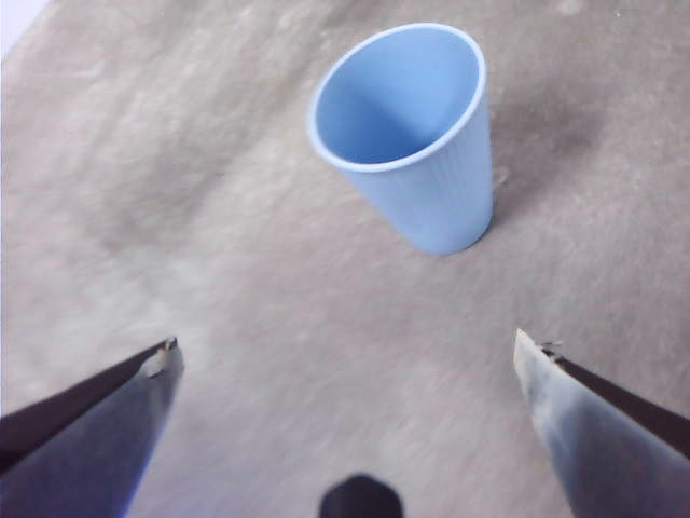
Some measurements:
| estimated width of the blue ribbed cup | 7.9 centimeters |
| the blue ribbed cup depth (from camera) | 27.6 centimeters |
